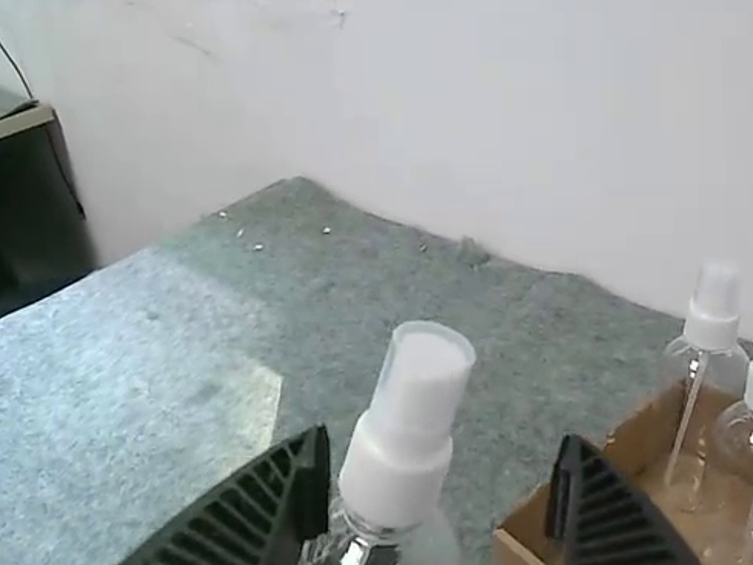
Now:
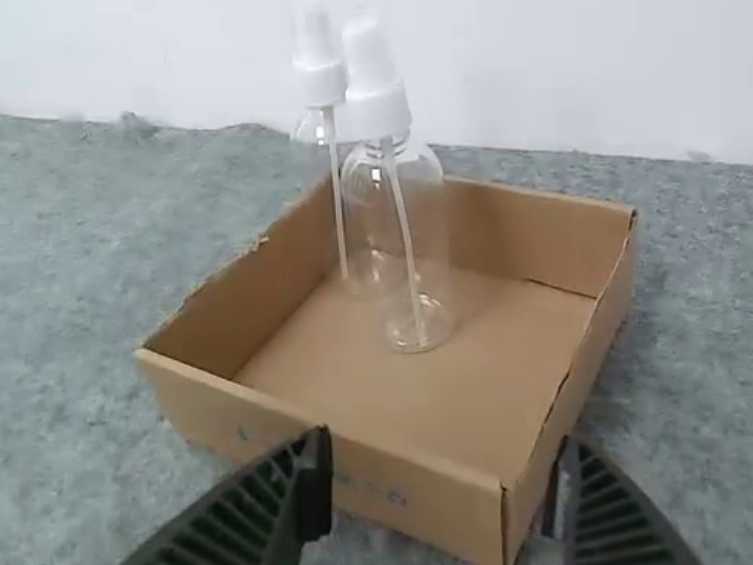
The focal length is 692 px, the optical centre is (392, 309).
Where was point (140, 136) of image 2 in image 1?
[475, 262]
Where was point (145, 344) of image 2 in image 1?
[503, 524]
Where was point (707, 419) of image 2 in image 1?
out of view
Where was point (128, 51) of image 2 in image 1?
[484, 189]
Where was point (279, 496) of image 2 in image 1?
on the gripper
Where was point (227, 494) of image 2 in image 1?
on the gripper
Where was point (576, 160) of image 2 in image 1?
out of view
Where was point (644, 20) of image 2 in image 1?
out of view
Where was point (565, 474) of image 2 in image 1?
on the gripper
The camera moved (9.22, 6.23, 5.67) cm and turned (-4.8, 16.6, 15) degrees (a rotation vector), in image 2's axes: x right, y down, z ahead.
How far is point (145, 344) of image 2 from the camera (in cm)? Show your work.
Same point in image 1: (503, 524)
Lens distortion: small
Without the rotation = (503, 524) rotated by (4.8, -16.6, -15) degrees = (346, 451)
Shift in x = 346 - 145 = 201 px
Pixels from centre = 346 - 392 = -46 px
Depth = (focal length * move right - pixels from centre * move ahead) / shift = (692 * 9.22 - (-46) * 5.67) / 201 = (6380.24 - (-260.82)) / 201 = 6641.06 / 201 = 33.0 cm
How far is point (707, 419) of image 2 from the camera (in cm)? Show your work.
Same point in image 1: out of view, so can't triangulate
Depth ≈ 33.6 cm
